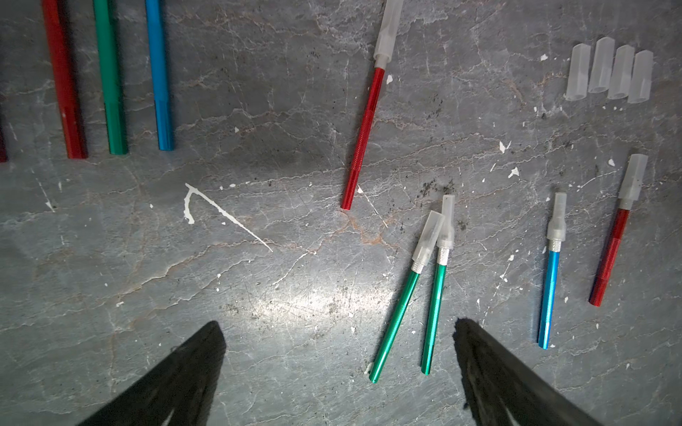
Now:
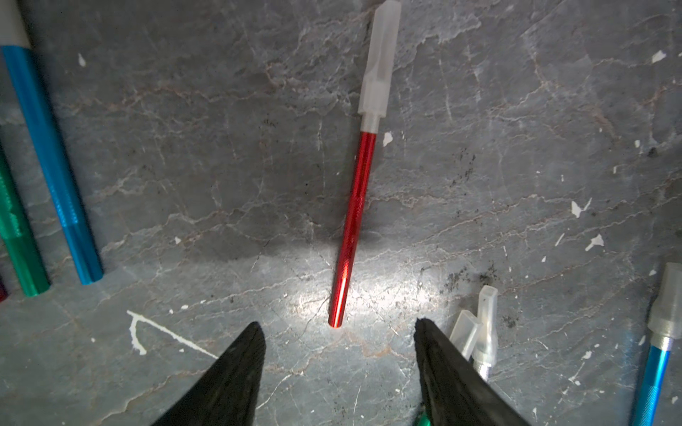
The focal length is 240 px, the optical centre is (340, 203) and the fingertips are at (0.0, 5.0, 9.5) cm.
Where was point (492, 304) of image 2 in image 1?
[452, 204]
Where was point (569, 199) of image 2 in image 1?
[498, 139]
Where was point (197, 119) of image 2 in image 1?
[265, 42]
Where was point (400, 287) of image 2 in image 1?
[391, 189]
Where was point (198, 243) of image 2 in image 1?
[251, 134]
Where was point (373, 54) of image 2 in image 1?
[386, 18]
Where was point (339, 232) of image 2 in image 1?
[353, 140]
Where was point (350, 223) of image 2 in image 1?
[362, 132]
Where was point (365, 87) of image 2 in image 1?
[380, 38]
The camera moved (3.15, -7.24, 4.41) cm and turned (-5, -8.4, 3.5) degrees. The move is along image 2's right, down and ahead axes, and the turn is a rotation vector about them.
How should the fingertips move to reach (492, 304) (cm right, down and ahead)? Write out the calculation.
Match in image 1: (452, 204)
Lens distortion: small
With the camera's turn undone = (452, 204) rotated by (5, 8.4, -3.5) degrees = (498, 174)
Shift in y = 174 - 304 = -130 px
Pixels from centre = 174 - 203 = -29 px
Depth = (focal length * move down - pixels from centre * move ahead) / shift = (240 * (-7.24) - (-29) * 4.41) / (-130) = (-1737.6 - (-127.89)) / (-130) = -1609.71 / (-130) = 12.4 cm
Right of the camera ≈ 7.9 cm
Down from the camera ≈ 4.9 cm
Offset = (right, down, depth) - fingertips = (7.9, 4.9, 12.4) - (0.0, 5.0, 9.5) = (7.9, -0.1, 2.9) cm
Between the fingers? no
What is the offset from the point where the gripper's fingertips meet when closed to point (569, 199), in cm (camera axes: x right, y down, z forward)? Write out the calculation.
Match in image 1: (498, 139)
Lens distortion: small
With the camera's turn undone = (498, 139) rotated by (5, 8.4, -3.5) degrees = (555, 94)
Shift in y = 94 - 199 = -105 px
Pixels from centre = 94 - 203 = -109 px
Depth = (focal length * move down - pixels from centre * move ahead) / shift = (240 * (-7.24) - (-109) * 4.41) / (-105) = (-1737.6 - (-480.69)) / (-105) = -1256.91 / (-105) = 12.0 cm
Right of the camera = (x - centre x) * depth / focal length = (569 - 340) * 12.0 / 240 = 11.4 cm
Down from the camera = (y - centre y) * depth / focal length = (199 - 203) * 12.0 / 240 = -0.2 cm
Offset = (right, down, depth) - fingertips = (11.4, -0.2, 12.0) - (0.0, 5.0, 9.5) = (11.4, -5.2, 2.5) cm
Between the fingers? no
